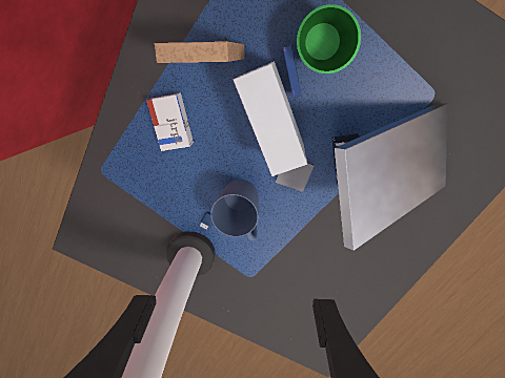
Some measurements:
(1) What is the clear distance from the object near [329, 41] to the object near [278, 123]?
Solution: Around 1.4 inches.
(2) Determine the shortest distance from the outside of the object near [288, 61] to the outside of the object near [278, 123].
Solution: Around 0.4 inches.
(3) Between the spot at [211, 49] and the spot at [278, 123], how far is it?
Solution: Around 4.8 inches.
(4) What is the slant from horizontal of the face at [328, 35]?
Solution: Around 0 deg.
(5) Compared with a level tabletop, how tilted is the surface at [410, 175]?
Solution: Around 42 deg.
